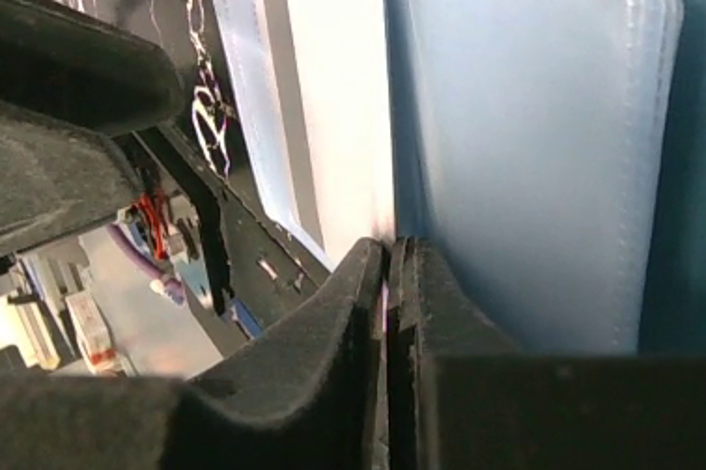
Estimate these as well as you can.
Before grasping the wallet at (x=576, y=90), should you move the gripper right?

Yep

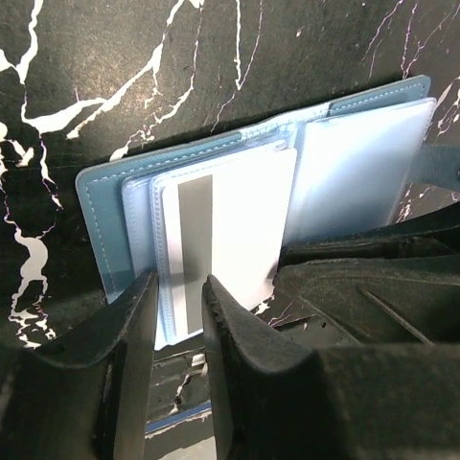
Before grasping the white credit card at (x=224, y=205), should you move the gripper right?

Yep

